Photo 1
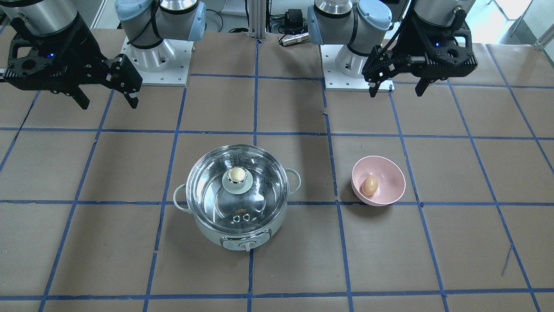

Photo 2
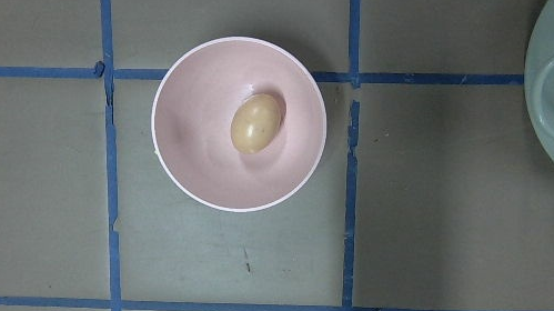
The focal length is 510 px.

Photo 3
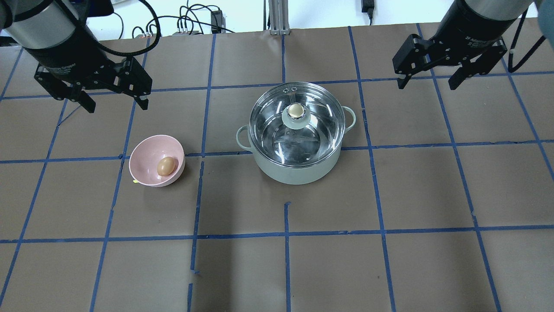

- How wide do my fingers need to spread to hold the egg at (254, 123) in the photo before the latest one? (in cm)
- About 4.5 cm
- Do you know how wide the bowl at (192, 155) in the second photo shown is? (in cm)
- About 15.0 cm
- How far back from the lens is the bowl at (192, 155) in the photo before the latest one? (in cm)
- About 48.0 cm
